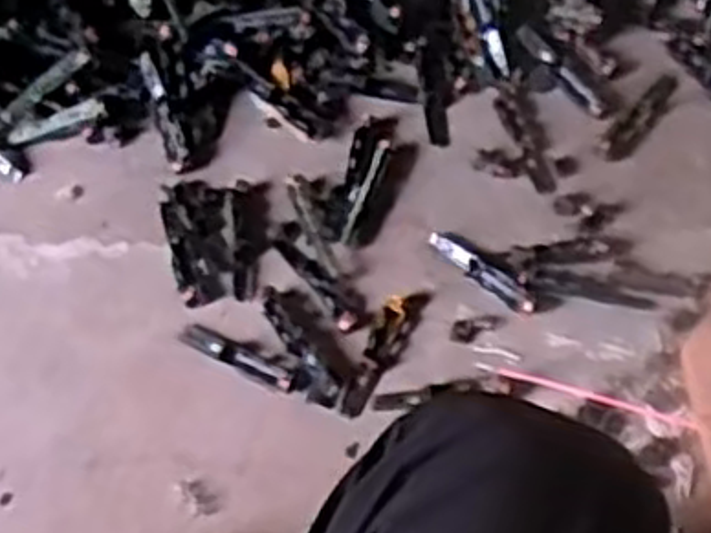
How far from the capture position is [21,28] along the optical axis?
96.6 centimetres

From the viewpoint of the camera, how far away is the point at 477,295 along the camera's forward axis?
0.904 m

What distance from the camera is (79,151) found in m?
0.981

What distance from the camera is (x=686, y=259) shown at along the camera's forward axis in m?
0.904

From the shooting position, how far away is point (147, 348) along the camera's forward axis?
2.966 ft

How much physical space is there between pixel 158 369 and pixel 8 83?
0.859ft

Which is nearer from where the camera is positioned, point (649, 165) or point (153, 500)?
point (153, 500)

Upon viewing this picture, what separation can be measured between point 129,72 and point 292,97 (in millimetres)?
128

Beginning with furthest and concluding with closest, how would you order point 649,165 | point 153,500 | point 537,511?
1. point 649,165
2. point 153,500
3. point 537,511

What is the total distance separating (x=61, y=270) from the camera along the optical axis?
94.1cm

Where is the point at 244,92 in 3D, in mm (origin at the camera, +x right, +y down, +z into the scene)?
(-86, -137, 982)

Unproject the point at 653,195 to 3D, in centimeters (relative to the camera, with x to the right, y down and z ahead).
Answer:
(23.6, -5.7, 93.3)

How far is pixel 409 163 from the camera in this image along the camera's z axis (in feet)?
3.134

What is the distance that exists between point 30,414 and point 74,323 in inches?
2.96

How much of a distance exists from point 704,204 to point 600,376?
170 mm

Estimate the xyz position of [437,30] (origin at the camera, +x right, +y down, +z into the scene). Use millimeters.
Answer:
(68, -192, 991)

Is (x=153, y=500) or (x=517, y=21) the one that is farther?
(x=517, y=21)

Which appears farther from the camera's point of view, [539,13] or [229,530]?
[539,13]

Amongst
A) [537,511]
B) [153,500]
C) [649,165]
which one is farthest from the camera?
[649,165]

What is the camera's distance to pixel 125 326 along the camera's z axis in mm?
915

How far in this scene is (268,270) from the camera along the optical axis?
0.922 meters

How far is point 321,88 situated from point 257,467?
1.043ft

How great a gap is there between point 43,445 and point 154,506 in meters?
0.093
